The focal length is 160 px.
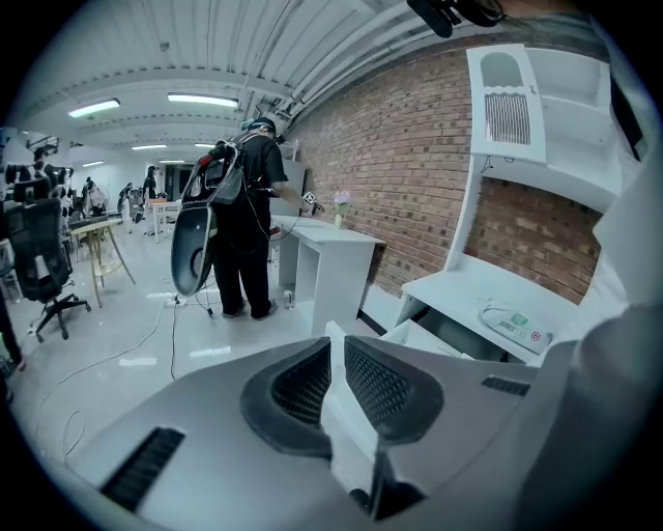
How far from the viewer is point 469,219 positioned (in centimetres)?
60.0

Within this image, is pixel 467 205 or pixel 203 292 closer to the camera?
pixel 467 205

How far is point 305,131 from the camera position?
213.2 cm

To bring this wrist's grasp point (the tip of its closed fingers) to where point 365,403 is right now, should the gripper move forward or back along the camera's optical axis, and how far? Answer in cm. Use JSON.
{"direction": "back", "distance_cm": 2.8}

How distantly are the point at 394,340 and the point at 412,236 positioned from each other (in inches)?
31.98

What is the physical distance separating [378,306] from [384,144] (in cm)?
135.0

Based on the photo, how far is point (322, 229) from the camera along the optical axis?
119.1 cm

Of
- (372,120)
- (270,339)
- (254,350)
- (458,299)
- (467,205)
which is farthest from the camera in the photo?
(372,120)

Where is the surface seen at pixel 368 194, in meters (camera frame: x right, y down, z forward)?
(0.296, -0.600, 1.275)

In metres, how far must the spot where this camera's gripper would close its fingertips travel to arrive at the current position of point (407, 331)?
0.43

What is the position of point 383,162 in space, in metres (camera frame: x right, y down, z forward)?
(0.401, -0.818, 1.104)

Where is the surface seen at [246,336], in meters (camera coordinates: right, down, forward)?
(-0.612, 0.508, 0.949)

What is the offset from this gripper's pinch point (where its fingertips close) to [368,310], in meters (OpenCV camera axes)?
(0.299, 0.369, 1.243)

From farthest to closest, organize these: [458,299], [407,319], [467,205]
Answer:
[467,205] > [407,319] > [458,299]

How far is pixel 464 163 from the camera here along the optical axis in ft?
2.15

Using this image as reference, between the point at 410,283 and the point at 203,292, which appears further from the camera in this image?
the point at 203,292

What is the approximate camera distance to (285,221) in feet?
4.64

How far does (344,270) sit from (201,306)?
1233 mm

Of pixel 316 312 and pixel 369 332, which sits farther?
pixel 369 332

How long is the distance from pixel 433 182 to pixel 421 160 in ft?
0.62

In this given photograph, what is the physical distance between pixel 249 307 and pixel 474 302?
1464 millimetres

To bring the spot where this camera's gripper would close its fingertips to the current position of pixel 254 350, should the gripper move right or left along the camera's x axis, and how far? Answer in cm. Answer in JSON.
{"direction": "left", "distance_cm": 52.1}

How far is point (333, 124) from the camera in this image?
1.55m

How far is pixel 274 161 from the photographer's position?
2.332 feet

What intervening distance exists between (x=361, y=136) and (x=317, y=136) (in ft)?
3.13

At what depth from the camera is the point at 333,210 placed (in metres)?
1.68

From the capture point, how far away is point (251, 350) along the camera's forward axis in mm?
863
